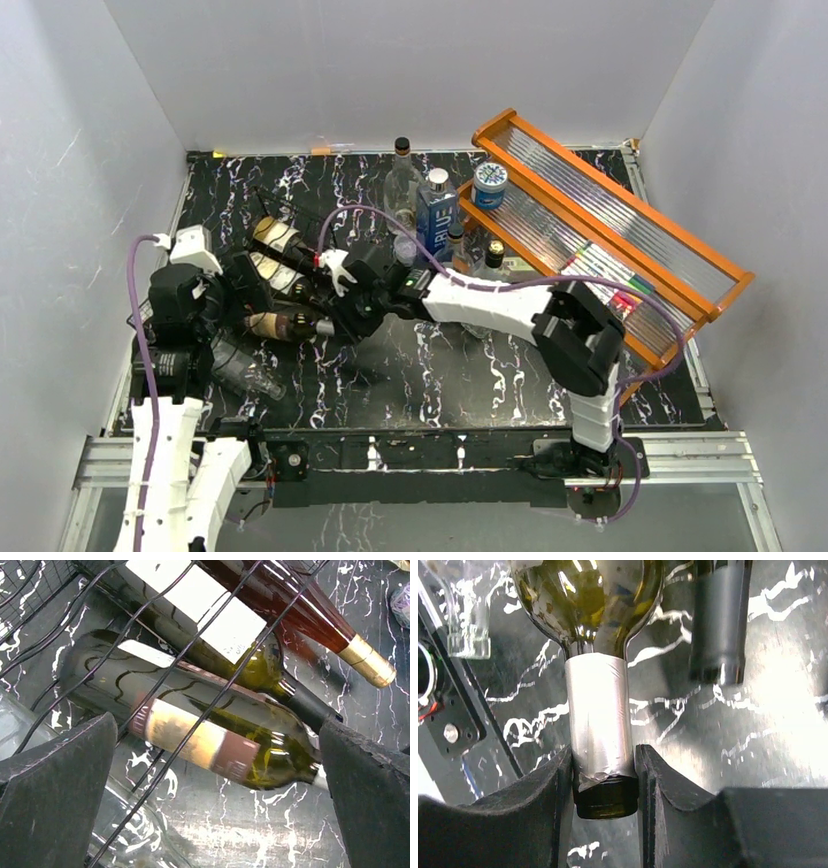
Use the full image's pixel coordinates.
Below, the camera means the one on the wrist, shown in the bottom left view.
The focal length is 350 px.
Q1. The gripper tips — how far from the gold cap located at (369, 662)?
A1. 26.0 centimetres

